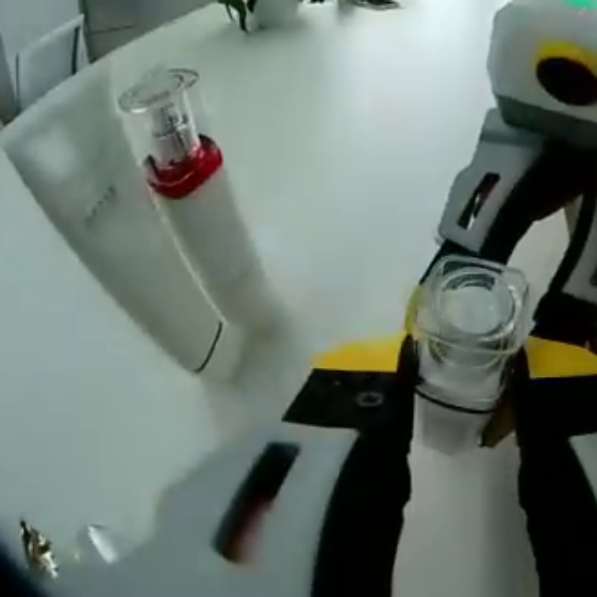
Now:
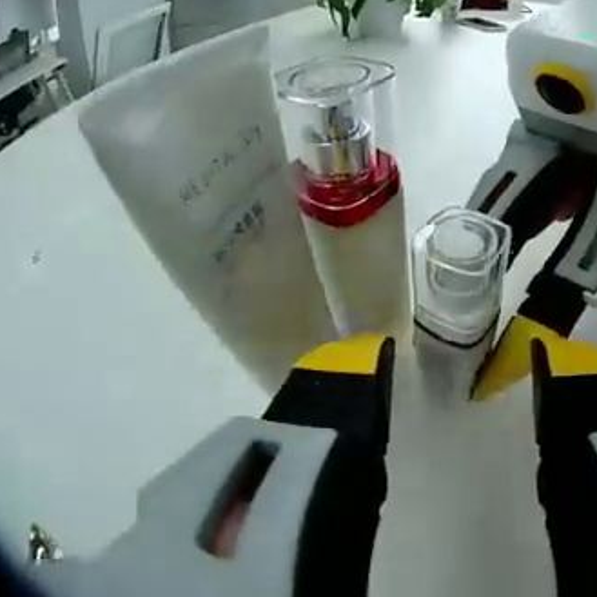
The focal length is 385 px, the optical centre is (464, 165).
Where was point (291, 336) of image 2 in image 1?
[153, 285]
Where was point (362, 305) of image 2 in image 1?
[213, 264]
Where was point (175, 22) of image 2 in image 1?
[90, 31]
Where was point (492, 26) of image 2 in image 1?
[387, 3]
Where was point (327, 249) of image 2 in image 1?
[175, 218]
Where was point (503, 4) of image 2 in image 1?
out of view
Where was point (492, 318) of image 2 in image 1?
moved
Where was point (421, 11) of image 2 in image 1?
out of view
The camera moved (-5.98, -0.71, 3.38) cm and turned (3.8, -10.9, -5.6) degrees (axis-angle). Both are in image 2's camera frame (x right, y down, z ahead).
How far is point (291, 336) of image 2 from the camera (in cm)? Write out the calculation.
Match in image 1: (153, 285)
Lens distortion: too large to triangulate
Depth ≈ 10.8 cm
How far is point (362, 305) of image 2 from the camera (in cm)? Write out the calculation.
Match in image 1: (213, 264)
Lens distortion: too large to triangulate
Depth ≈ 15.0 cm
